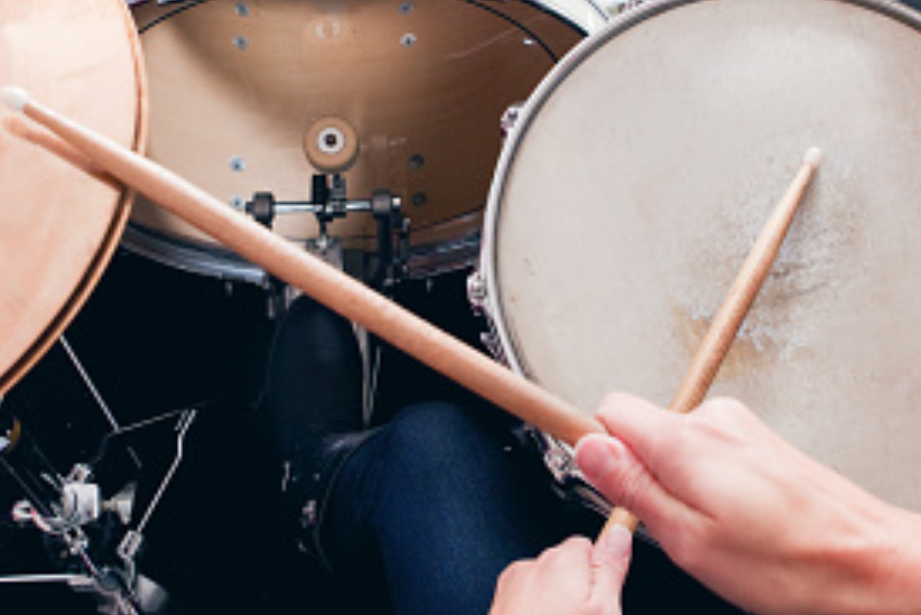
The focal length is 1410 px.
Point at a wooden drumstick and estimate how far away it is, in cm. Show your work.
Pixel: (314, 277)
Edges: (5, 95), (596, 431)
Span in the image = sqrt((596 - 5)^2 + (431 - 95)^2) = 680 px
Real span: about 34.2 cm
Depth = focal length * real span / span in the image = 1410 * 34.2 / 680 = 70.9 cm
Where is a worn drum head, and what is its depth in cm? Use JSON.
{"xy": [862, 267], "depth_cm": 83.5}
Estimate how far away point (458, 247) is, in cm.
124.8
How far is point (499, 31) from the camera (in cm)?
113.2
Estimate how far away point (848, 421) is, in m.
0.816
